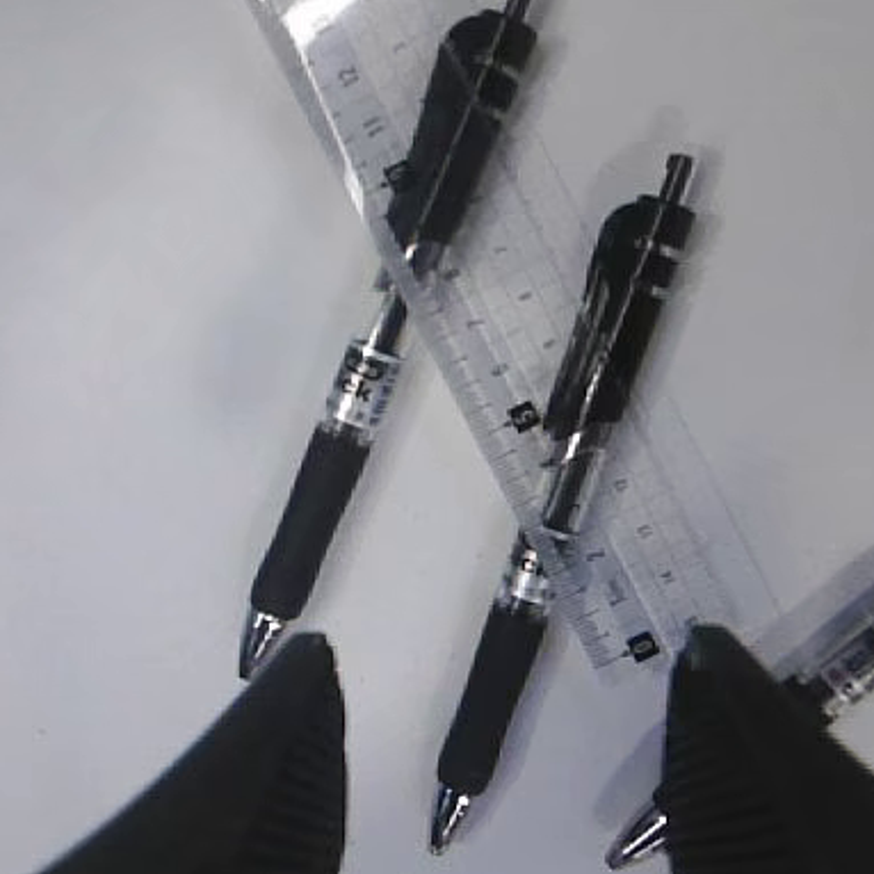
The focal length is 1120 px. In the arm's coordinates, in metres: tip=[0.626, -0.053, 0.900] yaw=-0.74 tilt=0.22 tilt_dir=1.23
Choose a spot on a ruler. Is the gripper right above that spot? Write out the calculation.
Ruler: at (503, 338)
Going straight down, the gripper lands at: (533, 444)
Error right in the image ≈ -0.005 m
Error up in the image ≈ 0.021 m
Image right, in the arm's axes = (cos(yaw), sin(yaw)) = (cos(-0.74), sin(-0.74)) = (0.738, -0.674)
Image up, in the arm's axes = (-sin(yaw), cos(yaw)) = (0.674, 0.738)
Move = error right × image right + error up × image up = -0.005 × (0.738, -0.674) + 0.021 × (0.674, 0.738) = (0.010, 0.019) m
New position = tip + move = (0.626, -0.053) + (0.010, 0.019) = (0.636, -0.034) m
Length of the move = √(0.010² + 0.019²) = 0.021 m
Lined up (within 0.02 m)? 0.021 ≥ 0.02, so no
